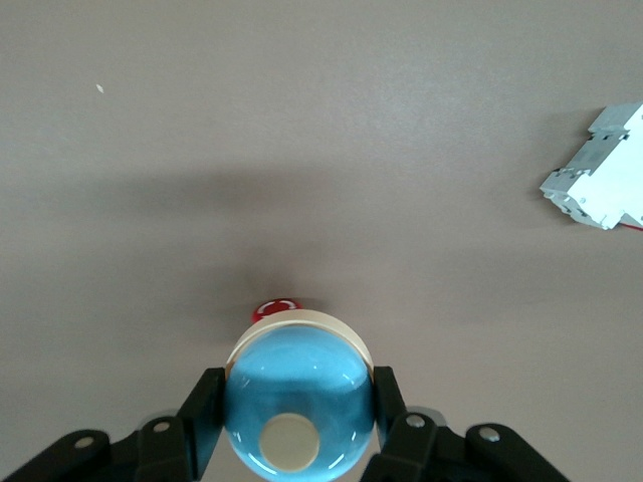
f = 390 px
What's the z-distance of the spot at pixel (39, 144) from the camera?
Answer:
approx. 28.1 cm
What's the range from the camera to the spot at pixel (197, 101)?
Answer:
approx. 27.5 cm
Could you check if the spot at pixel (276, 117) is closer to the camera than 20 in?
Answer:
yes
